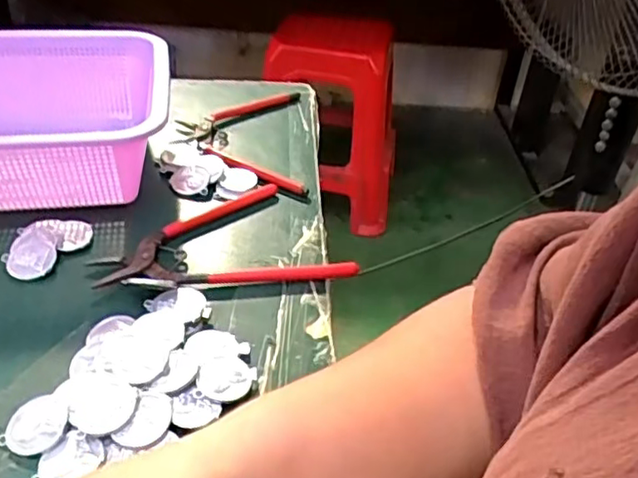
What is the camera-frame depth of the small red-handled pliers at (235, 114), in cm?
55.3
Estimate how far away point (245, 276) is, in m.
0.433
